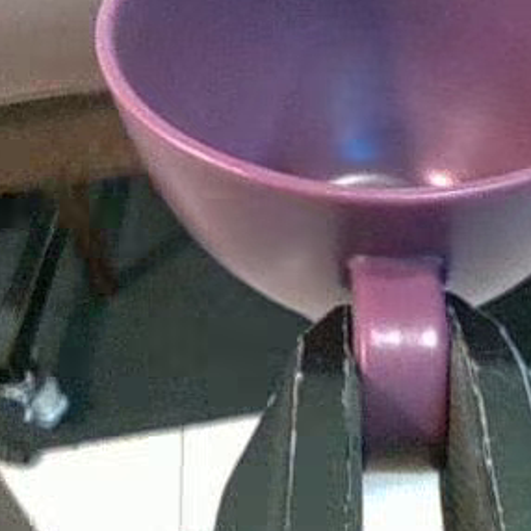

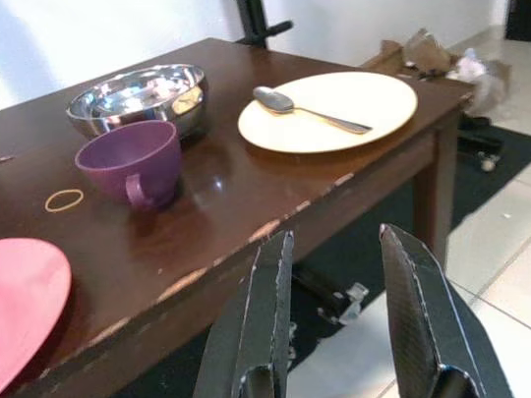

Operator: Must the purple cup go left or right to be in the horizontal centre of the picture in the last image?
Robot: right
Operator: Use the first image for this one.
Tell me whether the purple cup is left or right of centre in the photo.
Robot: right
